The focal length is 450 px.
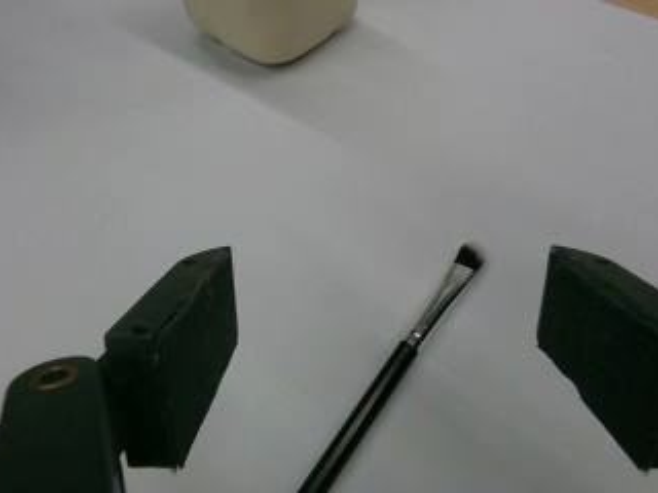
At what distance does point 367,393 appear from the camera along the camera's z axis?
0.486ft

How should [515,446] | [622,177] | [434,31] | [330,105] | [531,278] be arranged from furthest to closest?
[434,31] → [330,105] → [622,177] → [531,278] → [515,446]

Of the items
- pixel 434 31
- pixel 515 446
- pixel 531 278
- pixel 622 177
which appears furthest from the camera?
pixel 434 31

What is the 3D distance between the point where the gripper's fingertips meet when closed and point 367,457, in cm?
6.3

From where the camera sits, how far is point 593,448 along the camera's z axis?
0.446 ft

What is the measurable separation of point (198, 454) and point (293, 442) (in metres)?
0.030

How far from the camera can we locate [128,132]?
0.730 ft

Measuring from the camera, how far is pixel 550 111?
0.728 ft

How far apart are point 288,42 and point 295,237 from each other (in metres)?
0.112

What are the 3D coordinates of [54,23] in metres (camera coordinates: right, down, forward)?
(-0.168, -0.137, 0.279)

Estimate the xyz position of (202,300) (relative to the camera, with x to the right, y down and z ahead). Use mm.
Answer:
(-23, 10, 82)

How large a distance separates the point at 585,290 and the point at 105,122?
227mm

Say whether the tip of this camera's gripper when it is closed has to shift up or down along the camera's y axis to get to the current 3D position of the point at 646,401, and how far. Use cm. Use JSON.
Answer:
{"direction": "down", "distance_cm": 1.7}

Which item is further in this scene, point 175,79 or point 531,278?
point 175,79

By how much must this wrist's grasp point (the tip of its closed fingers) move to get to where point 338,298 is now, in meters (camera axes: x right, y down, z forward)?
(-0.010, 0.011, 0.057)

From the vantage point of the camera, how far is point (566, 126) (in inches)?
8.51

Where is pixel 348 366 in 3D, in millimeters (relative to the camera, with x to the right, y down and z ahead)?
(7, 41, 154)

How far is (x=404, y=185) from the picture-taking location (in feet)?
0.650

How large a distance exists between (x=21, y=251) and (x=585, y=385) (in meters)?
0.203

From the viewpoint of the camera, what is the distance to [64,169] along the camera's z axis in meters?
0.210

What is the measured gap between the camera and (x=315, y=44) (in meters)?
0.244

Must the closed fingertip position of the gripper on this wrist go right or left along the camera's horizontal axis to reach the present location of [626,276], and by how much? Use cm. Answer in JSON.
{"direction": "right", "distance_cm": 4.3}

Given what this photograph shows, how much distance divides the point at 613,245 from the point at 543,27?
15.9 cm

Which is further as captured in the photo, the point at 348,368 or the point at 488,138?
the point at 488,138

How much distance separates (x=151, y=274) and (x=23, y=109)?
0.132 metres

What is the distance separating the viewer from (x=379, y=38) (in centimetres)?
26.2

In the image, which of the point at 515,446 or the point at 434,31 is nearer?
the point at 515,446
